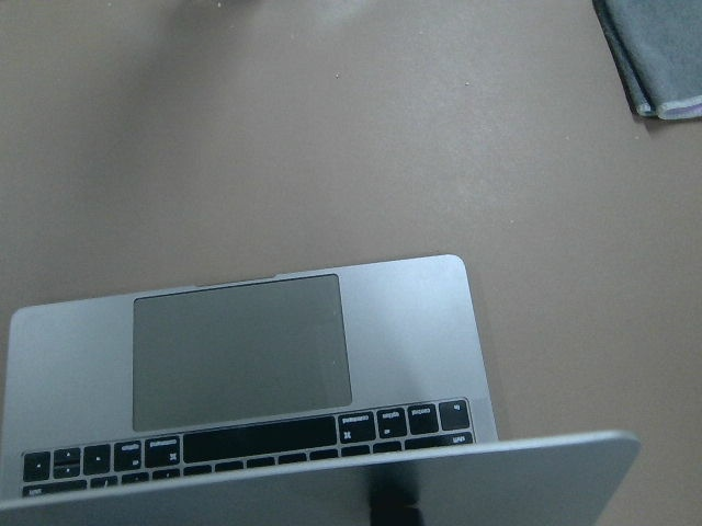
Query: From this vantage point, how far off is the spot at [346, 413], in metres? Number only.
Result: 0.310
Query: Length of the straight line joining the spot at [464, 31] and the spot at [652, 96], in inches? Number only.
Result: 5.7
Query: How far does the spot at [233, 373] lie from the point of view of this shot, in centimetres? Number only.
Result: 32.0
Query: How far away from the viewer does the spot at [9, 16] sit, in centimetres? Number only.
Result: 42.1
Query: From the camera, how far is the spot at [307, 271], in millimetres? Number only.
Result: 347
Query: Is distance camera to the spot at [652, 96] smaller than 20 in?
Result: Yes.
